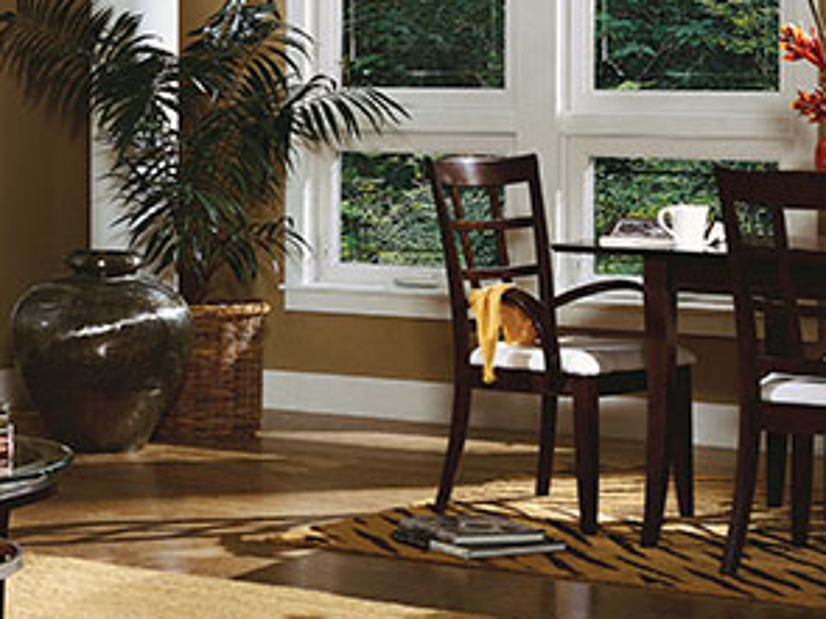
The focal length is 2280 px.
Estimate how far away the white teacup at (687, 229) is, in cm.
601.2
